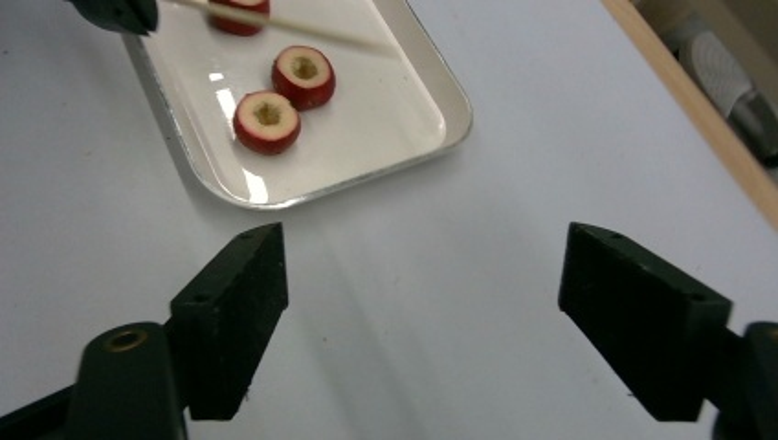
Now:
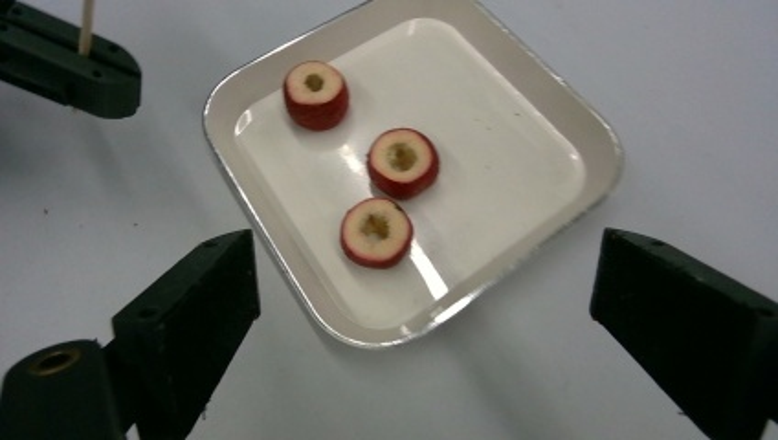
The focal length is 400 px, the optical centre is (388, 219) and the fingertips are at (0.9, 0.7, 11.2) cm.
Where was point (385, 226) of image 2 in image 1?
[276, 116]
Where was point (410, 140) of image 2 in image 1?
[315, 58]
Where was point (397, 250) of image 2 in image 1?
[282, 135]
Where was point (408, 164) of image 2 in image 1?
[308, 75]
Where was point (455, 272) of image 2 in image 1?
[327, 176]
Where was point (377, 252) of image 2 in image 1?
[264, 131]
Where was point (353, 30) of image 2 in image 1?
out of view
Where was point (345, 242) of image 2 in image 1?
[238, 117]
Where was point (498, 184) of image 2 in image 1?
[377, 122]
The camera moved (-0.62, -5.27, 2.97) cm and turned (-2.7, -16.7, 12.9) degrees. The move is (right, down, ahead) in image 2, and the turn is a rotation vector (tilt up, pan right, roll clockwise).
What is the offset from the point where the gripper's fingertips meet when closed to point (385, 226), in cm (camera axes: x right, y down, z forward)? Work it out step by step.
Same point in image 1: (276, 116)
Lens distortion: small
Corrected for the turn = (276, 116) rotated by (2.7, 16.7, -12.9) degrees = (373, 115)
Parallax in y = 115 - 226 = -111 px
Pixels from centre = 115 - 219 = -104 px
Depth = (focal length * move down - pixels from centre * move ahead) / parallax = (400 * (-5.27) - (-104) * 2.97) / (-111) = (-2108 - (-308.88)) / (-111) = -1799.12 / (-111) = 16.2 cm
Right of the camera = (x - centre x) * depth / focal length = (385 - 388) * 16.2 / 400 = -0.1 cm
Down from the camera = (y - centre y) * depth / focal length = (226 - 219) * 16.2 / 400 = 0.3 cm
From the fingertips = (right, down, depth) - fingertips = (-0.1, 0.3, 16.2) - (0.9, 0.7, 11.2) = (-1.0, -0.4, 5.0) cm
Between the fingers? no
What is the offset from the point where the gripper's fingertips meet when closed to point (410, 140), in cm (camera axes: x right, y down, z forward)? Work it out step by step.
Same point in image 1: (315, 58)
Lens distortion: small
Corrected for the turn = (315, 58) rotated by (2.7, 16.7, -12.9) degrees = (395, 47)
Parallax in y = 47 - 140 = -93 px
Pixels from centre = 47 - 219 = -172 px
Depth = (focal length * move down - pixels from centre * move ahead) / parallax = (400 * (-5.27) - (-172) * 2.97) / (-93) = (-2108 - (-510.84)) / (-93) = -1597.16 / (-93) = 17.2 cm
Right of the camera = (x - centre x) * depth / focal length = (410 - 388) * 17.2 / 400 = 0.9 cm
Down from the camera = (y - centre y) * depth / focal length = (140 - 219) * 17.2 / 400 = -3.4 cm
From the fingertips = (right, down, depth) - fingertips = (0.9, -3.4, 17.2) - (0.9, 0.7, 11.2) = (0.0, -4.1, 6.0) cm
Between the fingers? no
